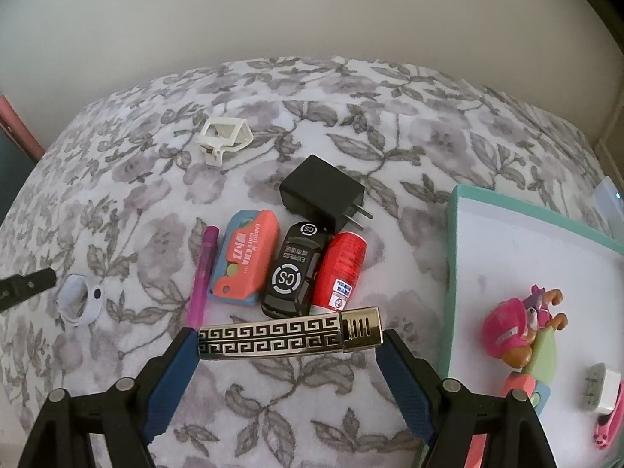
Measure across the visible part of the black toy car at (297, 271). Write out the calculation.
Real span ~ 2.7 cm
Opposite edges: (272, 264), (314, 276)
Span in the image = sqrt((314 - 272)**2 + (276 - 264)**2) = 44 px
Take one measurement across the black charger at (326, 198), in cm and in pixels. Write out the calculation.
Real span ~ 5.6 cm
Opposite edges: (289, 174), (353, 215)
Span in the image = sqrt((353 - 289)**2 + (215 - 174)**2) = 76 px
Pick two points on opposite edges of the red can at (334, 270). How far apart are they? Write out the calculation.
Real span ~ 2.7 cm
Opposite edges: (320, 265), (358, 279)
Span in the image = sqrt((358 - 320)**2 + (279 - 265)**2) = 40 px
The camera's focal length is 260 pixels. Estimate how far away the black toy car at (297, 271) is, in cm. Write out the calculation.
Distance from the camera = focal length * real span / span in the image = 260 * 2.7 / 44 = 16.0 cm
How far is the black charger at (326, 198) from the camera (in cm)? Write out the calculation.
Distance from the camera = focal length * real span / span in the image = 260 * 5.6 / 76 = 19.2 cm
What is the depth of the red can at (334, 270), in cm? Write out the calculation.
Distance from the camera = focal length * real span / span in the image = 260 * 2.7 / 40 = 17.6 cm
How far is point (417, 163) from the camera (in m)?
0.209
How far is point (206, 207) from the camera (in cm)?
23.2
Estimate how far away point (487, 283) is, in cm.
15.1
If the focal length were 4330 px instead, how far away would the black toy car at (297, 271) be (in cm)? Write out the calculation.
Distance from the camera = focal length * real span / span in the image = 4330 * 2.7 / 44 = 265.7 cm
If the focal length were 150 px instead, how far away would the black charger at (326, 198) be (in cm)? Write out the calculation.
Distance from the camera = focal length * real span / span in the image = 150 * 5.6 / 76 = 11.1 cm
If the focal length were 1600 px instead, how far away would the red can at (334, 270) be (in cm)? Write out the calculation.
Distance from the camera = focal length * real span / span in the image = 1600 * 2.7 / 40 = 108.0 cm
